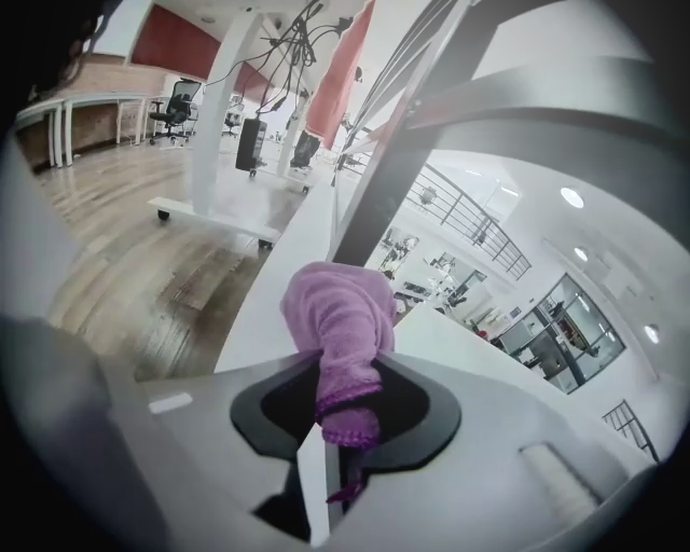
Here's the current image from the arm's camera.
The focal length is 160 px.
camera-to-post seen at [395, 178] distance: 0.13 metres
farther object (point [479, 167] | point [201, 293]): point [479, 167]
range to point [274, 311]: 0.29 metres
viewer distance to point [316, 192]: 1.04 metres
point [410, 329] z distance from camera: 2.02 metres
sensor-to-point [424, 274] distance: 4.29 metres
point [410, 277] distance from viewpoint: 4.27 metres
